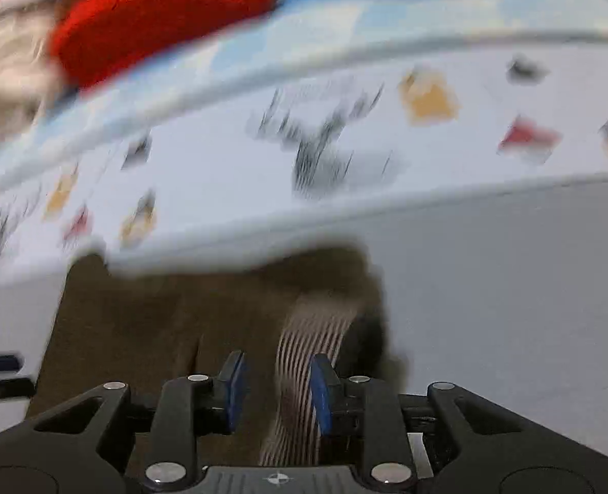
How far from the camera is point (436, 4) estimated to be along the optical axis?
657mm

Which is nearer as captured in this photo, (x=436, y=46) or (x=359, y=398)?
(x=359, y=398)

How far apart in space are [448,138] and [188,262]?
0.327 m

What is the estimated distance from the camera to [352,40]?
617 mm

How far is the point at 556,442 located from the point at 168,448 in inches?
2.98

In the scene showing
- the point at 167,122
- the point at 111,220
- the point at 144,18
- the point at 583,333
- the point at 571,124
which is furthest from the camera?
the point at 144,18

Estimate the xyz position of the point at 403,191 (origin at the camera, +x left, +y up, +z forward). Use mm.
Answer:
(-102, 58, 382)

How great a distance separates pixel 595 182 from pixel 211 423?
1.403 feet

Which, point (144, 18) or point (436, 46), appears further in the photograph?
point (144, 18)

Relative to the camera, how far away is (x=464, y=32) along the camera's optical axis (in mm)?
551

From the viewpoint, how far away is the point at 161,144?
58.1cm

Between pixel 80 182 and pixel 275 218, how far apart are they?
0.427 meters

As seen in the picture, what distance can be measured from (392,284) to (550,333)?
0.144 meters

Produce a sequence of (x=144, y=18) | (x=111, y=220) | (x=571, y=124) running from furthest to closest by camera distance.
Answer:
(x=144, y=18), (x=111, y=220), (x=571, y=124)

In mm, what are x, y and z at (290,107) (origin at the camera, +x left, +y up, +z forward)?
(18, 204, 536)

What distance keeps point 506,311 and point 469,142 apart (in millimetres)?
212

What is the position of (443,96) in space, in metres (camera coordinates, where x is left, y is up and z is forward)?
(-0.187, 0.201, 0.461)

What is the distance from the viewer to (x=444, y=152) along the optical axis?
15.74 inches

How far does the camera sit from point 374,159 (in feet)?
1.384

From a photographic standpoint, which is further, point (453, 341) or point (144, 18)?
point (144, 18)

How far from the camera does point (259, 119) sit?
53.8cm

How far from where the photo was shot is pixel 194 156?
527 millimetres

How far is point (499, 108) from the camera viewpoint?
0.423m
